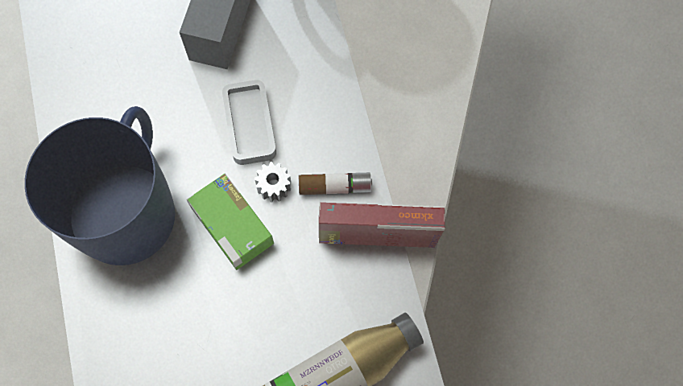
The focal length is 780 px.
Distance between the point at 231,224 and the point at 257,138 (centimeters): 9.4
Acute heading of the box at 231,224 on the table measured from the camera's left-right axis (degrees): 53
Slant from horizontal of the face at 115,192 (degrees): 0
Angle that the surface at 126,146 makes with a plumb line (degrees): 2
